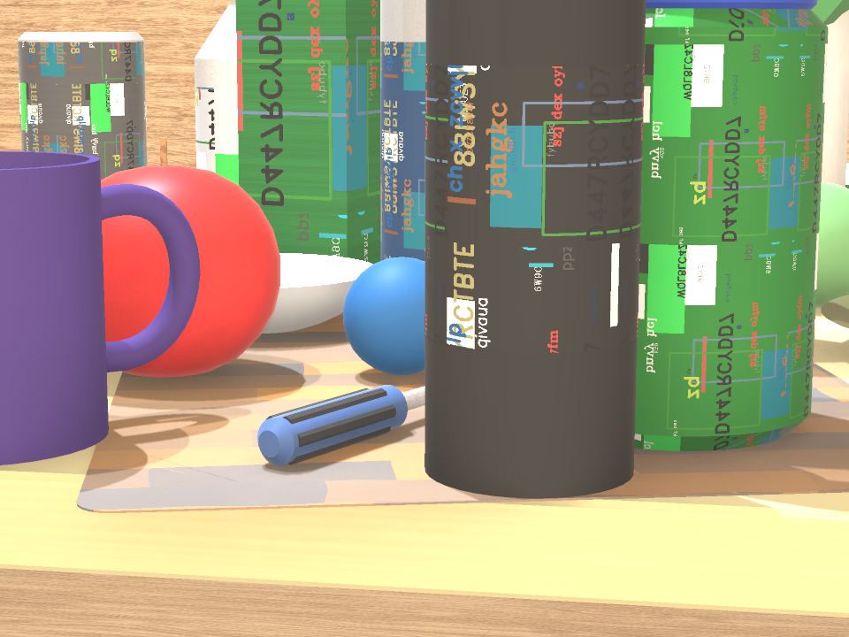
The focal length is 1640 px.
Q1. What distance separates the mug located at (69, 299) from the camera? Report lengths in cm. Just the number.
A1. 48.0

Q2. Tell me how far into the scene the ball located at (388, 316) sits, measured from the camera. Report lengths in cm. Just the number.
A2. 57.4

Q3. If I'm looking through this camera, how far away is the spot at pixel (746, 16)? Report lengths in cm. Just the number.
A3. 46.8

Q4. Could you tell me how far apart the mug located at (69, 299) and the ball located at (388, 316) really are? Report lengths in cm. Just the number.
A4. 13.1

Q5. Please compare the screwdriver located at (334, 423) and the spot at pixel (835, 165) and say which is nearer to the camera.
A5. screwdriver located at (334, 423)

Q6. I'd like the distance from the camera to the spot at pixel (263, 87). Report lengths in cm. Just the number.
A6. 80.4

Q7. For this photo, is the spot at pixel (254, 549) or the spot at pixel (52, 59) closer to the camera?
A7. spot at pixel (254, 549)

